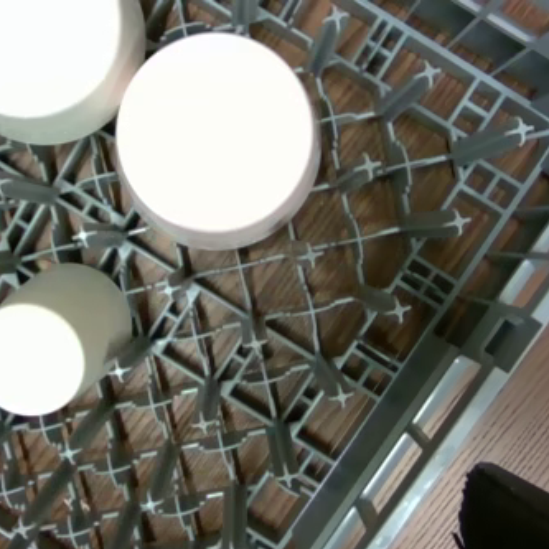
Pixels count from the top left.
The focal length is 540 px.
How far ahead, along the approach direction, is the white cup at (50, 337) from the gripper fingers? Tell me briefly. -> Approximately 15.3cm.
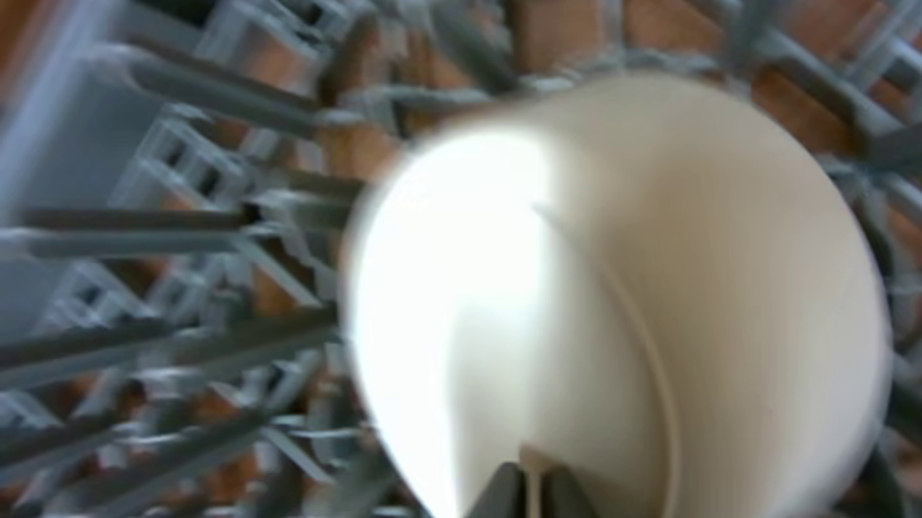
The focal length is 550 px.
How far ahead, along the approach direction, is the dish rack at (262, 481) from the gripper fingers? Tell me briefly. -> Approximately 8.7cm.
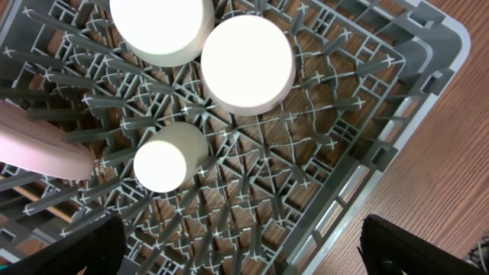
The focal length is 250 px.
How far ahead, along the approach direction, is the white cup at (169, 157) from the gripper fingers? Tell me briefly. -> Approximately 15.2cm.
